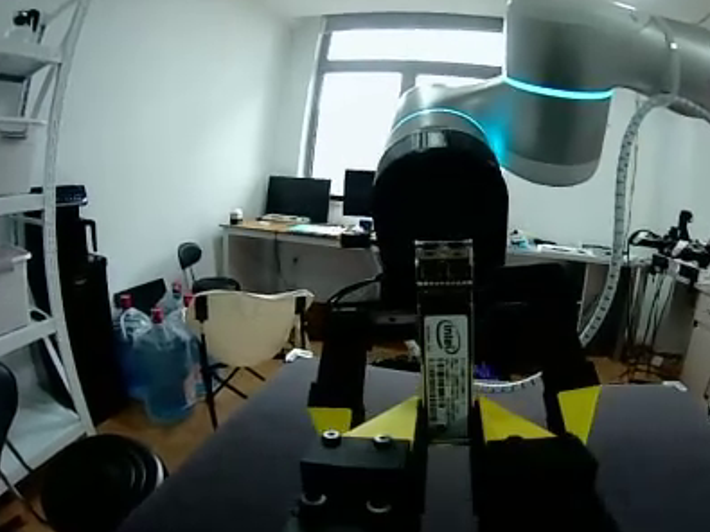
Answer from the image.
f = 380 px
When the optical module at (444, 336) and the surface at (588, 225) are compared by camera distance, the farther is the surface at (588, 225).
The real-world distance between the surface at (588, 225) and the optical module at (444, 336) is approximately 2.94m.
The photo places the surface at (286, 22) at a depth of 2.94m.
